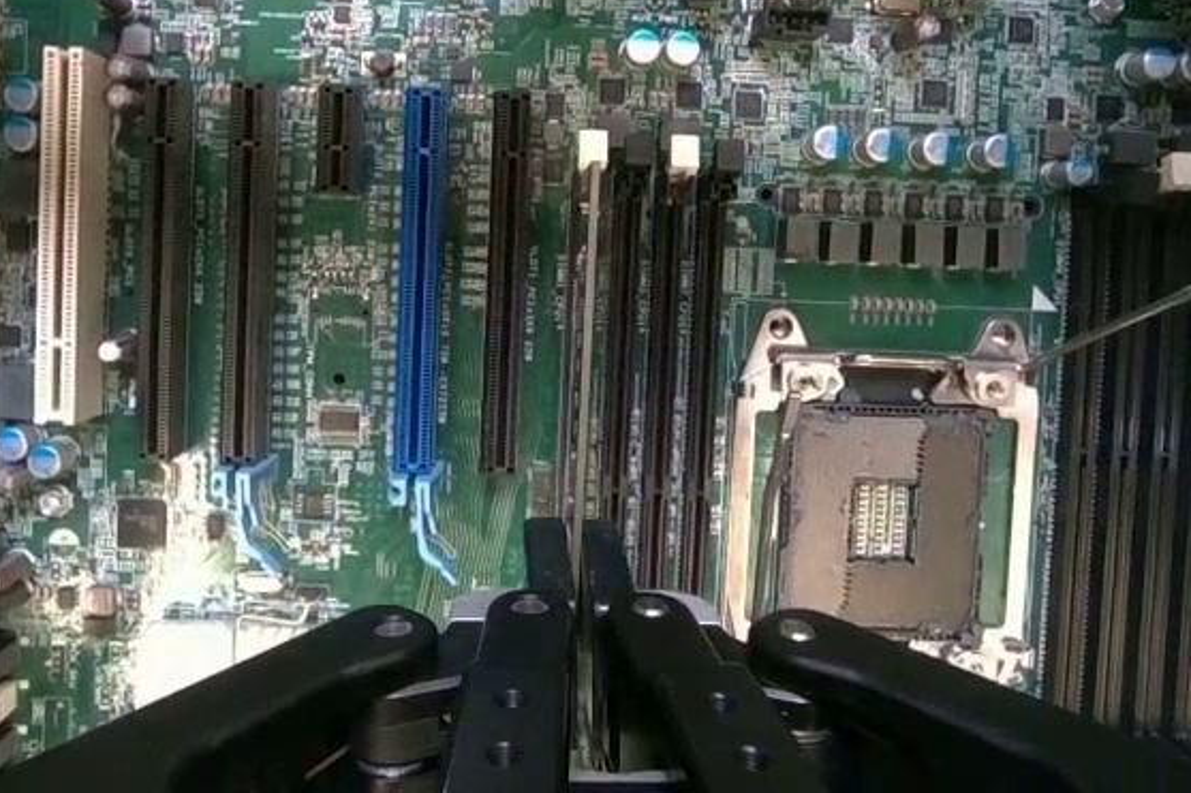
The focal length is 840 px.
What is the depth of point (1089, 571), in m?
0.209
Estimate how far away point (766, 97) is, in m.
0.205
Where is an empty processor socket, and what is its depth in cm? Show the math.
Location: (886, 505)
Edges: (728, 482), (1031, 493)
Apparent size = √((1031 - 728)² + (493 - 482)²) = 303 px
Real size ≈ 7.7 cm
Distance from the camera = focal length · real size / apparent size = 840 · 7.7 / 303 = 21.3 cm
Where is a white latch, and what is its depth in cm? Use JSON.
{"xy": [593, 152], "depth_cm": 18.6}
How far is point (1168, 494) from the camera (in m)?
0.207
